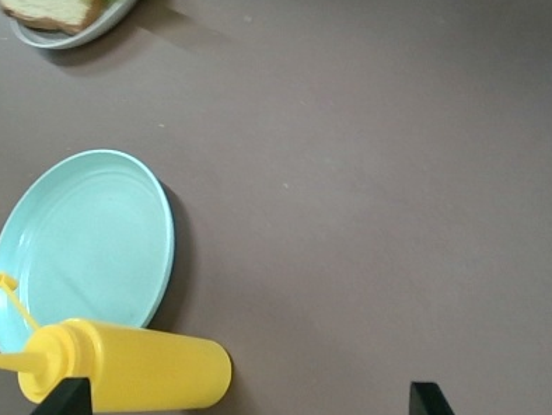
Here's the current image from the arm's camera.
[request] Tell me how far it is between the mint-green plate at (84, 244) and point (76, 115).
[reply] 0.148 m
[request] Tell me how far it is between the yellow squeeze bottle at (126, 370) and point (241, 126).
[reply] 0.231 m
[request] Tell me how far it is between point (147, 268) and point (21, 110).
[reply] 0.283 m
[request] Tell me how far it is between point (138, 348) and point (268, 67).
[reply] 0.263 m
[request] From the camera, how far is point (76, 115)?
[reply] 0.552 m
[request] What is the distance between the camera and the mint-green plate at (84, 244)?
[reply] 0.482 m
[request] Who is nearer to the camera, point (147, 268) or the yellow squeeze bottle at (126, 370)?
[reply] The yellow squeeze bottle at (126, 370)
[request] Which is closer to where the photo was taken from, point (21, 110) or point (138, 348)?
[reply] Point (138, 348)
